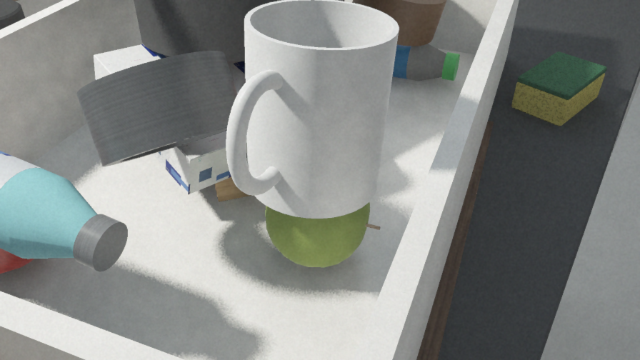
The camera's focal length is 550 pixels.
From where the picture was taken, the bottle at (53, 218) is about 12 in away.
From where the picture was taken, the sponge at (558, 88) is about 22 in away.
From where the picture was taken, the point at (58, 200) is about 12 in away.
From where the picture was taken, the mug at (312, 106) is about 11 in away.
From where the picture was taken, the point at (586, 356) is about 47 in away.
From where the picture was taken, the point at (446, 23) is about 27 in away.
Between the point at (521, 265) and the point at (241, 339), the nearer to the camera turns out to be the point at (241, 339).
